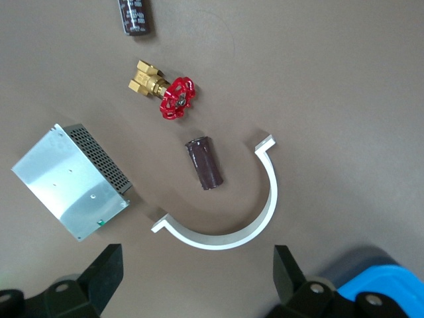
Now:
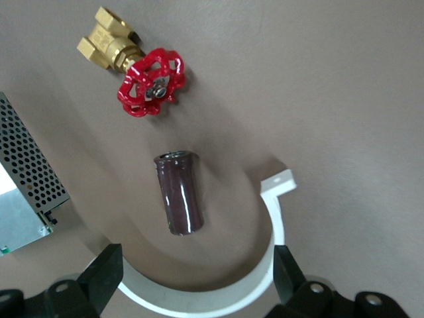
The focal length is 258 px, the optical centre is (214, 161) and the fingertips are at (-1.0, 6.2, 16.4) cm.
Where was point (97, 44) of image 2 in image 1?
[140, 82]
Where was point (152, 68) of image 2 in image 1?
[176, 89]
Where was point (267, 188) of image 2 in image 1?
[258, 147]
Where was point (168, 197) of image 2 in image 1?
[197, 166]
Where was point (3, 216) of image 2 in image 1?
[98, 199]
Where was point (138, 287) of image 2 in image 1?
[189, 235]
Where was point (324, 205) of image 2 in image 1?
[299, 154]
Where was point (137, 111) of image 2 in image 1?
[171, 116]
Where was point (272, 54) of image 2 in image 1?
[245, 66]
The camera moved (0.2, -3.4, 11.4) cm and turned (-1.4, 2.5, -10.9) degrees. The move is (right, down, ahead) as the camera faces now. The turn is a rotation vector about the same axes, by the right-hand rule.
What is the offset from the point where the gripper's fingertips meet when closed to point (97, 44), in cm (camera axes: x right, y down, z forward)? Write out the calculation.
In image 1: (140, 82)
Lens distortion: small
With the camera's turn undone = (140, 82) rotated by (1.4, -2.5, 10.9) degrees = (144, 60)
Shift in x = 144 - 97 = 47 px
Pixels from centre = 144 - 214 = -70 px
Depth = (focal length * move right - pixels from centre * move ahead) / shift = (258 * 0.2 - (-70) * 11.4) / 47 = (51.6 - (-798)) / 47 = 849.6 / 47 = 18.1 cm
Right of the camera ≈ -8.3 cm
Down from the camera ≈ -8.4 cm
From the fingertips = (right, down, depth) - fingertips = (-8.3, -8.4, 18.1) - (-1.0, 6.2, 16.4) = (-7.3, -14.6, 1.7) cm
Between the fingers? no
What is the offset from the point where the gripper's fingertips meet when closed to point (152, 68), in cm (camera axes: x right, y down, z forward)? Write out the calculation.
In image 1: (176, 89)
Lens distortion: small
With the camera's turn undone = (176, 89) rotated by (1.4, -2.5, 10.9) degrees = (179, 75)
Shift in x = 179 - 152 = 27 px
Pixels from centre = 179 - 214 = -35 px
Depth = (focal length * move right - pixels from centre * move ahead) / shift = (258 * 0.2 - (-35) * 11.4) / 27 = (51.6 - (-399)) / 27 = 450.6 / 27 = 16.7 cm
Right of the camera = (x - centre x) * depth / focal length = (152 - 214) * 16.7 / 258 = -4.0 cm
Down from the camera = (y - centre y) * depth / focal length = (68 - 161) * 16.7 / 258 = -6.0 cm
From the fingertips = (right, down, depth) - fingertips = (-4.0, -6.0, 16.7) - (-1.0, 6.2, 16.4) = (-3.0, -12.2, 0.3) cm
Between the fingers? no
